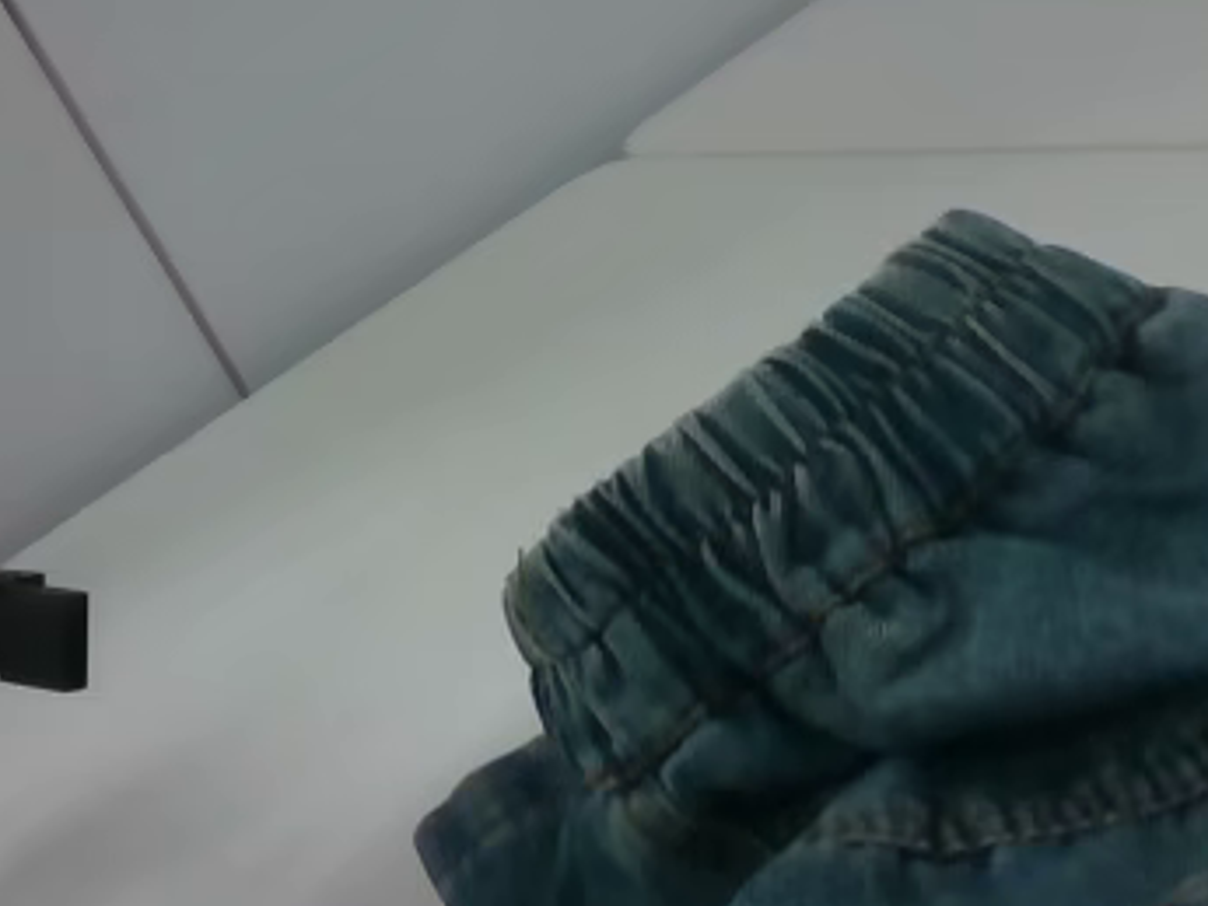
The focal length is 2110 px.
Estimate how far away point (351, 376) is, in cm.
84.7
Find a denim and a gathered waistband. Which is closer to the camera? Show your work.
Denim: pixel (1013, 837), depth ≈ 34.4 cm
Gathered waistband: pixel (702, 564), depth ≈ 38.9 cm
Comparison: 34.4 < 38.9
Closer: denim
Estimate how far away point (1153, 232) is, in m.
0.588
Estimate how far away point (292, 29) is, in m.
0.898
